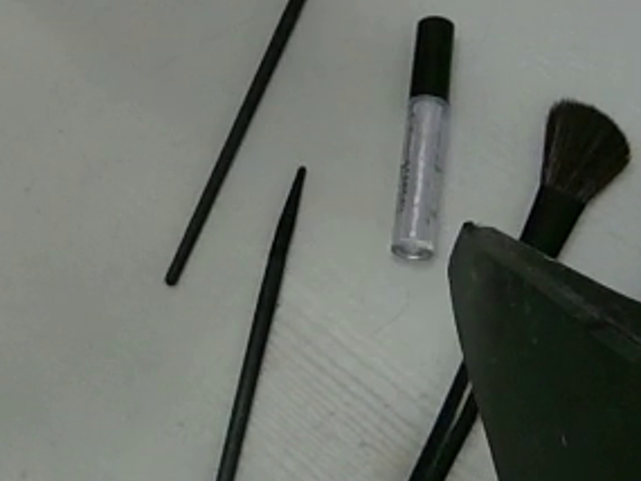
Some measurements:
Give me the range from the camera to point (565, 345). (in inches)
around 4.3 inches
Estimate how far from the lens point (214, 273) is. (in inches)
around 12.1 inches
What's the distance from my viewpoint to point (500, 66) (inches)?
around 12.9 inches
Estimate depth: point (495, 387). (in inches)
around 5.3 inches
If I'm looking through this camera, how far away is point (322, 259) (inches)?
around 12.1 inches
Length of the straight line joining point (500, 66) and point (214, 273) (inches)?
around 5.0 inches
